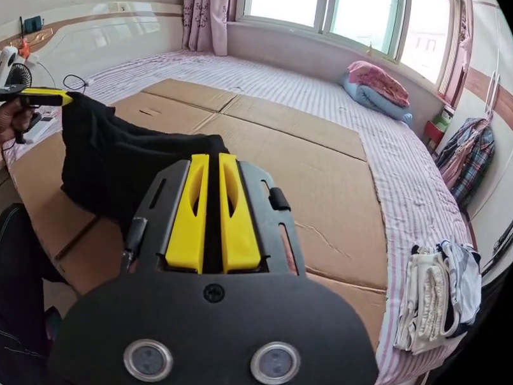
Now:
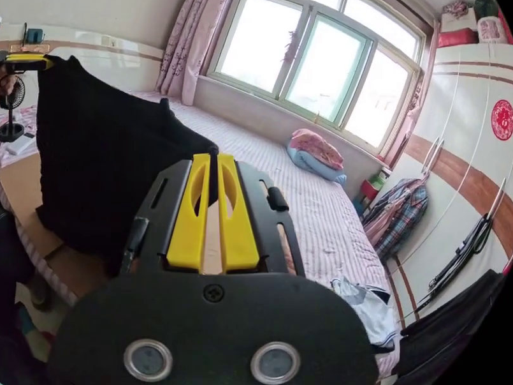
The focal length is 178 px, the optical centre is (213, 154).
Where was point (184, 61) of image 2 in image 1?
[207, 10]
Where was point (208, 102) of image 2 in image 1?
[244, 48]
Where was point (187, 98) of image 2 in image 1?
[220, 47]
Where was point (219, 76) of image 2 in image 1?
[250, 18]
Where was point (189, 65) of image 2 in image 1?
[214, 12]
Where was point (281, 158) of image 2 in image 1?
[341, 96]
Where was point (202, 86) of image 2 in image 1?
[233, 32]
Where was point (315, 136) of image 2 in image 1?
[374, 68]
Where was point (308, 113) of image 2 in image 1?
[359, 46]
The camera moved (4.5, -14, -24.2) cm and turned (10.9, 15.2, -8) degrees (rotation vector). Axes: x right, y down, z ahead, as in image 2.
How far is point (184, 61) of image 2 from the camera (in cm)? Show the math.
Match in image 1: (207, 10)
Lens distortion: too large to triangulate
Depth by eye ~ 227.0 cm
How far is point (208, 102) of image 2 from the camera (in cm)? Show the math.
Match in image 1: (244, 48)
Lens distortion: too large to triangulate
Depth by eye ~ 251.3 cm
